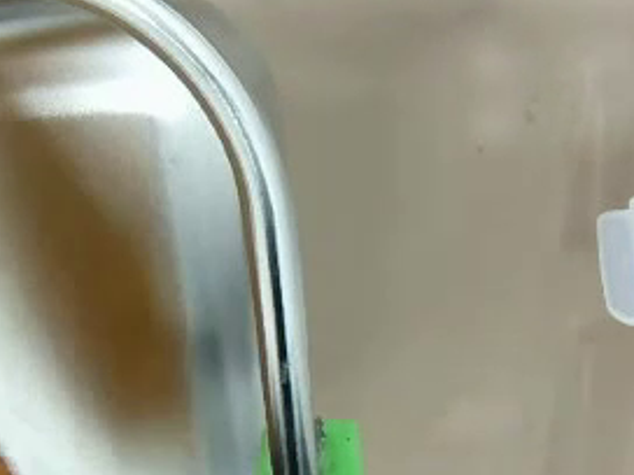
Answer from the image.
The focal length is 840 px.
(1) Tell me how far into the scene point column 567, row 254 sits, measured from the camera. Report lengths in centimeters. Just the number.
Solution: 37.8
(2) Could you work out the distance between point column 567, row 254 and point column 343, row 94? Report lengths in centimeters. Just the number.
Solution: 12.6
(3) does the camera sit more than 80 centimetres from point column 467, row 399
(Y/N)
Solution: N.
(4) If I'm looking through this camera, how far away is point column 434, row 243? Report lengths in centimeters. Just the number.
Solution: 38.9
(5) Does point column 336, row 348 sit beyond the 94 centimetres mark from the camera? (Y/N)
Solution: N.
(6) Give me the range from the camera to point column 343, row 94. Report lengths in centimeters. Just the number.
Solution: 38.5
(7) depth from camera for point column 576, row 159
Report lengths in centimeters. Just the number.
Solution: 37.0
